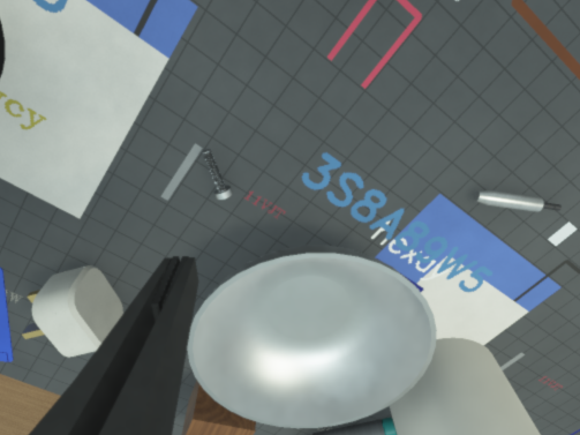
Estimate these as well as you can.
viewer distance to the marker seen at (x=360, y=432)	0.320 metres.
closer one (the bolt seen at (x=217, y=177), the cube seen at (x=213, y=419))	The bolt.
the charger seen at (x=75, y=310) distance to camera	0.211 metres.
